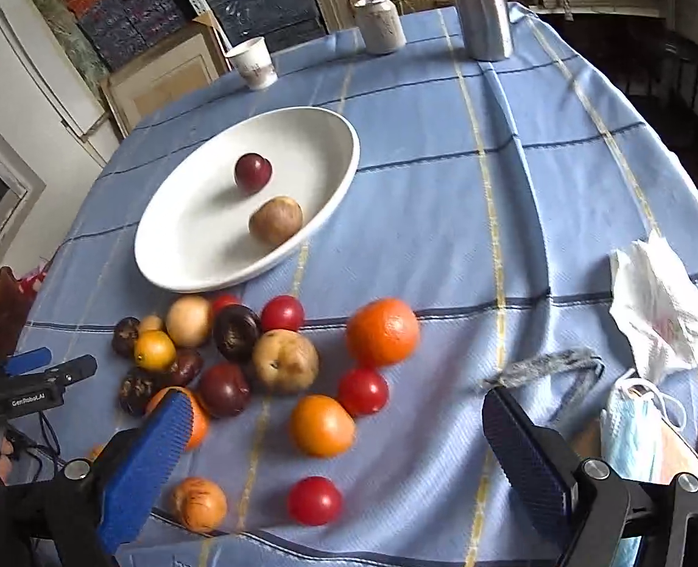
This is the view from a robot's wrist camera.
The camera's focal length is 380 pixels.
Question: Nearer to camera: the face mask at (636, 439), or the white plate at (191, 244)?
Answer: The face mask is closest.

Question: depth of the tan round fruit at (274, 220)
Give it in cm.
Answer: The camera is 28.6 centimeters from the tan round fruit at (274, 220).

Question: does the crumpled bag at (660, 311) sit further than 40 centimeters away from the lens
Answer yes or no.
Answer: no

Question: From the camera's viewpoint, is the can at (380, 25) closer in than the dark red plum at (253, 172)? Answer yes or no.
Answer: no

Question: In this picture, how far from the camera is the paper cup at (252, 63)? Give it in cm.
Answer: Close to 53.4 centimeters.

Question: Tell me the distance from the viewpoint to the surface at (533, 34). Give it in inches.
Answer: I'd say 16.1 inches.

